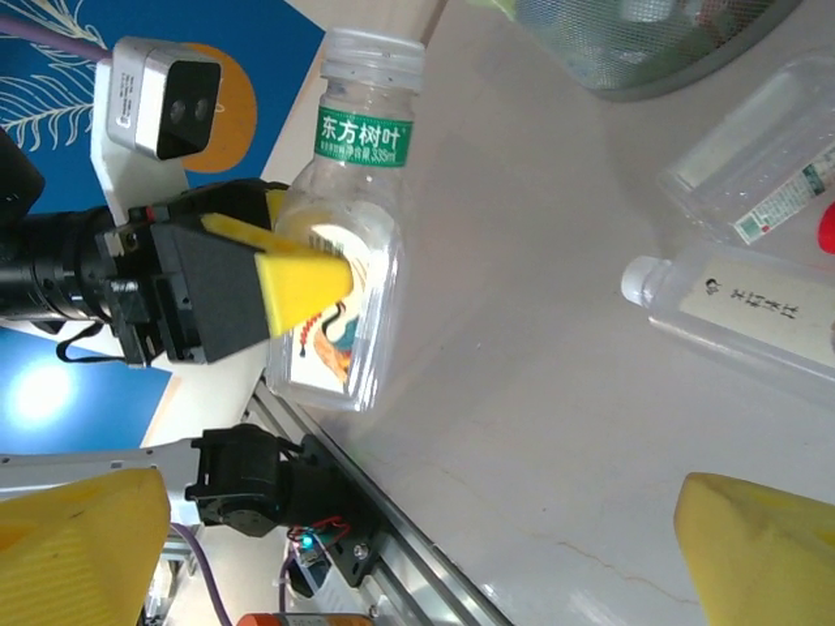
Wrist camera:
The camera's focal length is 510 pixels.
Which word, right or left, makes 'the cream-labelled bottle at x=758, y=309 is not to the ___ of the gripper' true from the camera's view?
left
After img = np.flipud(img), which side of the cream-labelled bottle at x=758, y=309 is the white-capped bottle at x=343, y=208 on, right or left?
left
